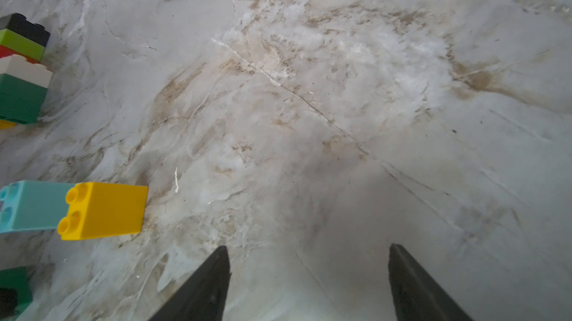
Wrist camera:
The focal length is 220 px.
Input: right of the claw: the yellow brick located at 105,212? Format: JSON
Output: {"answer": false}
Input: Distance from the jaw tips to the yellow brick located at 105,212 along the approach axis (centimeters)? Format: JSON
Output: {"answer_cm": 4.1}
